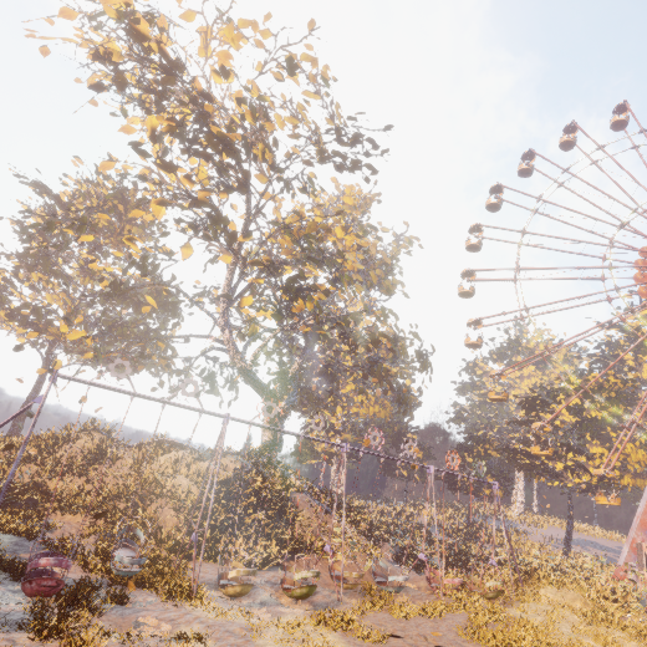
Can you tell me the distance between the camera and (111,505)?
20302mm

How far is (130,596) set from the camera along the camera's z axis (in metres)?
12.9

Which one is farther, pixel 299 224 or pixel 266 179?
pixel 299 224

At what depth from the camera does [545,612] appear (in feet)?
62.5

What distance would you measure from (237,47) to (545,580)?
1350 inches

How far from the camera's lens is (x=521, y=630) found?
14.7 metres

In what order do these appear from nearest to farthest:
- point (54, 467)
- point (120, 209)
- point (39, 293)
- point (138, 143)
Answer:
point (138, 143) < point (54, 467) < point (39, 293) < point (120, 209)

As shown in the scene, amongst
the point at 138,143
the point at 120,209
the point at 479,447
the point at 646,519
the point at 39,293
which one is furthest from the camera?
the point at 479,447

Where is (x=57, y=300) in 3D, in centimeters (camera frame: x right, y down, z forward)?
(-2762, -224, 4306)

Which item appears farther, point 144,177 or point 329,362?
point 329,362

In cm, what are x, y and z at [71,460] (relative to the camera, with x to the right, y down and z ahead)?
(-1519, 839, 2436)

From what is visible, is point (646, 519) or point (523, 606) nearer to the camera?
point (523, 606)

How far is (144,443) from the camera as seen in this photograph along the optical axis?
92.2ft

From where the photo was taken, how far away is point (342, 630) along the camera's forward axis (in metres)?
12.1

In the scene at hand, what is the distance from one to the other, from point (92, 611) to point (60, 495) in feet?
42.2

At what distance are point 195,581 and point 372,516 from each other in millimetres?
36868

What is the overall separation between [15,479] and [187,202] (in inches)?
794

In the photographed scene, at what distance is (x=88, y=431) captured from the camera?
27.7 m

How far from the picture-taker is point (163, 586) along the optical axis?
1363cm

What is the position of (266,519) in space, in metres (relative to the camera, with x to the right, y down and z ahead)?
(-3.08, 10.82, 21.48)

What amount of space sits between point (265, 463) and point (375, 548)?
33.0 feet

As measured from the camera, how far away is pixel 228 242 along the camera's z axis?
24.1 meters

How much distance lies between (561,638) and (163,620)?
15.5 m
